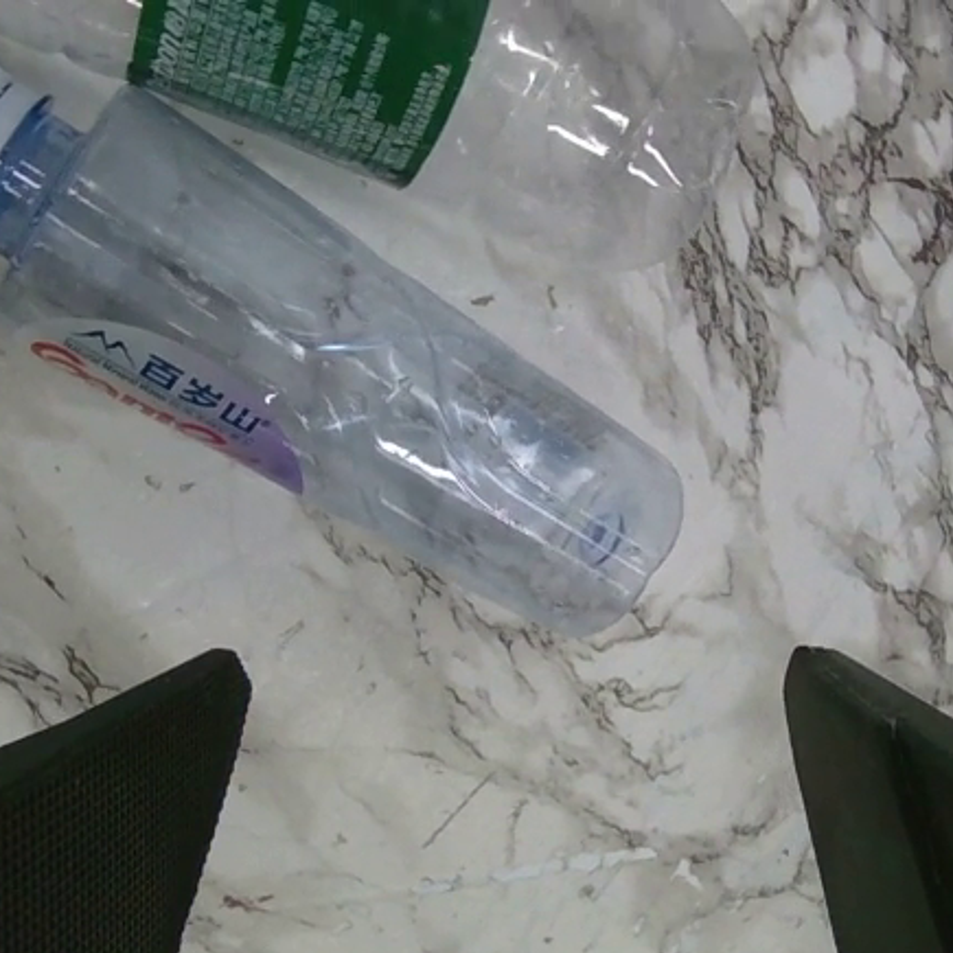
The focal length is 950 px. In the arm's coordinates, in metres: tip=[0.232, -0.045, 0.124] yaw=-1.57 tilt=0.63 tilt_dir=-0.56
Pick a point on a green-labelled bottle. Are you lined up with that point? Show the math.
Green-labelled bottle: at (494, 77)
Where the gripper would land if it went straight down: (359, 463)
Gap right in the image ≈ 0.038 m
Gap up in the image ≈ 0.094 m
Image right, in the arm's axes = (cos(yaw), sin(yaw)) = (cos(-1.57), sin(-1.57)) = (0.001, -1.000)
Image up, in the arm's axes = (-sin(yaw), cos(yaw)) = (1.000, 0.001)
Move = gap right × image right + gap up × image up = 0.038 × (0.001, -1.000) + 0.094 × (1.000, 0.001) = (0.094, -0.038) m
New position = tip + move = (0.232, -0.045) + (0.094, -0.038) = (0.326, -0.083) m
Length of the move = √(0.094² + (-0.038)²) = 0.101 m
Lined up (within 0.02 m)? 0.101 ≥ 0.02, so no
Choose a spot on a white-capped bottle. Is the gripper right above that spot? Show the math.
White-capped bottle: at (318, 395)
Where the gripper would land if it went straight down: (359, 463)
Gap right in the image ≈ -0.016 m
Gap up in the image ≈ 0.028 m
Image right, in the arm's axes = (cos(yaw), sin(yaw)) = (cos(-1.57), sin(-1.57)) = (0.001, -1.000)
Image up, in the arm's axes = (-sin(yaw), cos(yaw)) = (1.000, 0.001)
Move = gap right × image right + gap up × image up = -0.016 × (0.001, -1.000) + 0.028 × (1.000, 0.001) = (0.028, 0.016) m
New position = tip + move = (0.232, -0.045) + (0.028, 0.016) = (0.260, -0.029) m
Length of the move = √(0.028² + 0.016²) = 0.032 m
Lined up (within 0.02 m)? 0.032 ≥ 0.02, so no
